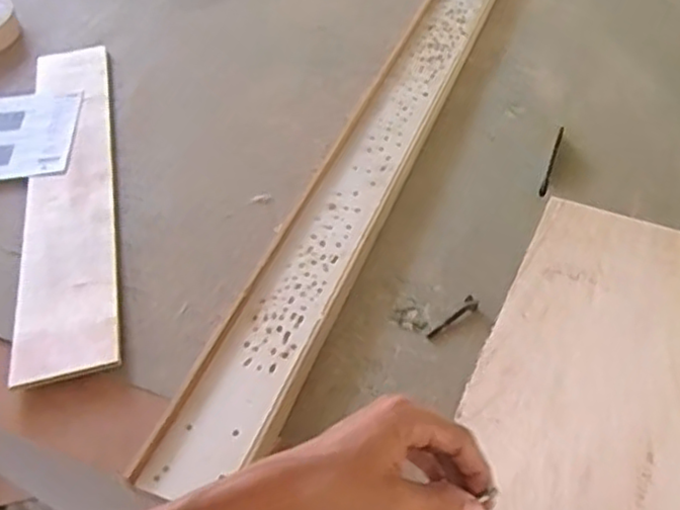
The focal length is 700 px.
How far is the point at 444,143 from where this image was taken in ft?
3.298

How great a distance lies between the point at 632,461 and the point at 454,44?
0.755 metres

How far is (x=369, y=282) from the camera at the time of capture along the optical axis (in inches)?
33.47

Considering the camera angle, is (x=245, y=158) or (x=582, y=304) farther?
(x=245, y=158)

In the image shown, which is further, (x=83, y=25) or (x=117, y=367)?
(x=83, y=25)

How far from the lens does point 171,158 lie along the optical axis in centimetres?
103.5

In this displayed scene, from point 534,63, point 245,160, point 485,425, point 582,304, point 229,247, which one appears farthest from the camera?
point 534,63

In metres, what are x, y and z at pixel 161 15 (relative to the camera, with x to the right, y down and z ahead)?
(-0.330, -0.443, 1.280)

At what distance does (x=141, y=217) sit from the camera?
96.3cm

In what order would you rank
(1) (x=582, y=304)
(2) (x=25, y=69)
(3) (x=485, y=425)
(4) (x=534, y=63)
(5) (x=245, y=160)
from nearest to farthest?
(3) (x=485, y=425) → (1) (x=582, y=304) → (5) (x=245, y=160) → (4) (x=534, y=63) → (2) (x=25, y=69)

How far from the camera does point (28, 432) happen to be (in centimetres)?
76.8

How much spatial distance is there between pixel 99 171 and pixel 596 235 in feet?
2.241

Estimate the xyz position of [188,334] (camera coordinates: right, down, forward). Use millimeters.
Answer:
(-176, 92, 827)

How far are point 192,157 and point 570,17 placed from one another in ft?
2.309

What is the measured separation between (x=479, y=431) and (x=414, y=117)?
0.530m

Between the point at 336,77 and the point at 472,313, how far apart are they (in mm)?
465

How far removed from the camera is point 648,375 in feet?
2.210

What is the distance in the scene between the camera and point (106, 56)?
3.913 ft

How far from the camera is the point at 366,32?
115.7cm

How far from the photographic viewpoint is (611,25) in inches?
46.63

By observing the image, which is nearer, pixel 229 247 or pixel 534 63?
pixel 229 247

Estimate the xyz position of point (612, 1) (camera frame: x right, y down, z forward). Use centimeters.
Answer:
(49.8, -46.2, 123.4)

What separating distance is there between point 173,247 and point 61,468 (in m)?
0.692
